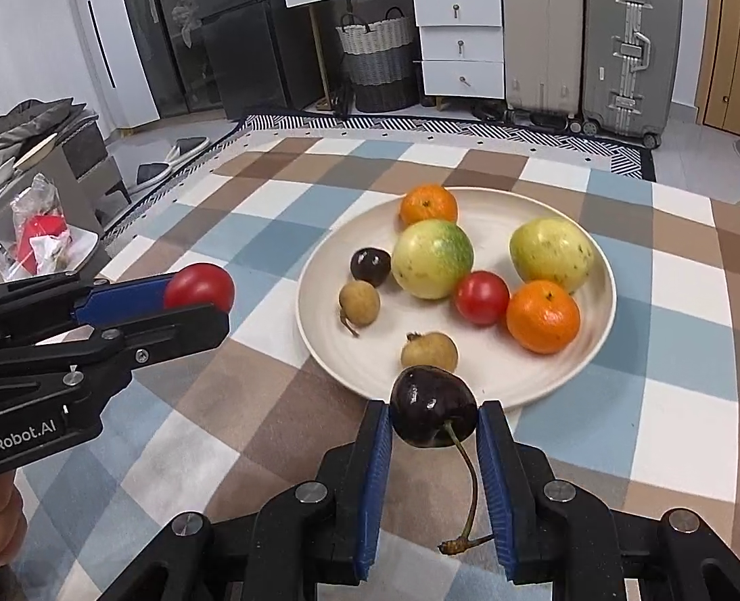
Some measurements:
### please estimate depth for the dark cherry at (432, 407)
12.6cm

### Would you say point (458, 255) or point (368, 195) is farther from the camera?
point (368, 195)

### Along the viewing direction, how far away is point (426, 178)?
45.3cm

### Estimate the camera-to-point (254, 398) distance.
28.4cm

